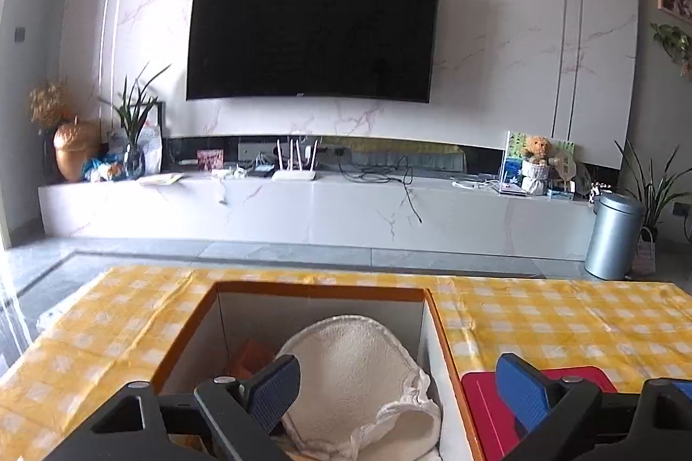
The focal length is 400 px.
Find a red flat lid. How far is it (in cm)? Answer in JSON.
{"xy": [483, 411], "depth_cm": 23.5}
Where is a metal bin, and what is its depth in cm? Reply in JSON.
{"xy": [613, 236], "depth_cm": 167.9}
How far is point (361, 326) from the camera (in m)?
0.369
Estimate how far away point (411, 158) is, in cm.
196.7
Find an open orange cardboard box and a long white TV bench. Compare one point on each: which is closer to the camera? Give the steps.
Open orange cardboard box: pixel (438, 326), depth ≈ 32.2 cm
Long white TV bench: pixel (316, 210), depth ≈ 176.8 cm
Comparison: 32.2 < 176.8
Closer to the camera: open orange cardboard box
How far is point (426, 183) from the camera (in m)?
1.849
